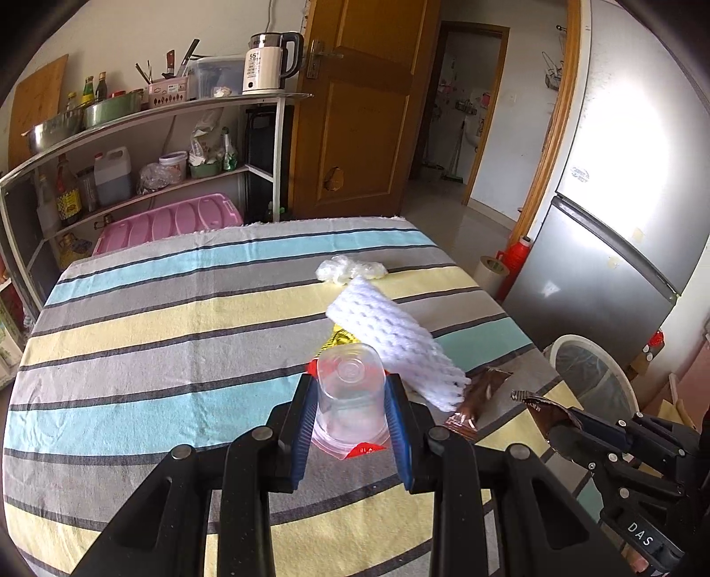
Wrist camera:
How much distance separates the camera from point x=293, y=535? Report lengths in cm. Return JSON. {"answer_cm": 11.4}
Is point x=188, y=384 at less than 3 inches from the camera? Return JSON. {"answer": false}
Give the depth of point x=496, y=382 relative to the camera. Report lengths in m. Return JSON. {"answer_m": 0.198}
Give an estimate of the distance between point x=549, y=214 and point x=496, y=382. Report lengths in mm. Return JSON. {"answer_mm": 642}
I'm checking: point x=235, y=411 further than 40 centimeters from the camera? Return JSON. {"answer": false}
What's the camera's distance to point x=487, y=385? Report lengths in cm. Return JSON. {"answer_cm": 19.1}
